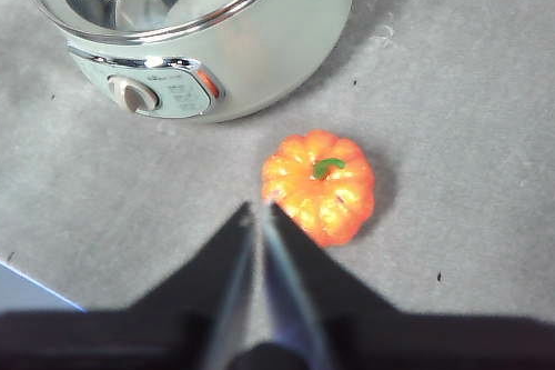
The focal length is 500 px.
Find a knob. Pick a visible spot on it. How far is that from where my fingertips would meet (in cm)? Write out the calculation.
Where the fingertips would meet: pixel (259, 213), depth ~ 13.4 cm
Knob: pixel (133, 96), depth ~ 36.3 cm
Ahead = object depth - fingertip depth = 36.3 - 13.4 = 22.9 cm
Right of the fingertips ~ -9.1 cm
Down from the fingertips ~ -4.1 cm
Total distance = sqrt(ahead**2 + right**2 + down**2) = sqrt(22.9**2 + (-9.1)**2 + (-4.1)**2) = 25.0 cm
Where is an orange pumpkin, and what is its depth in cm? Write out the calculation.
Pixel: (319, 177)
Edges: (280, 145), (365, 218)
Span in the image = sqrt((365 - 280)**2 + (218 - 145)**2) = 112 px
True span ~ 7.7 cm
Depth = focal length * true span / span in the image = 500 * 7.7 / 112 = 34.4 cm
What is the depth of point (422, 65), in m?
0.413
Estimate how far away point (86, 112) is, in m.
0.483
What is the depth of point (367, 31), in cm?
44.2
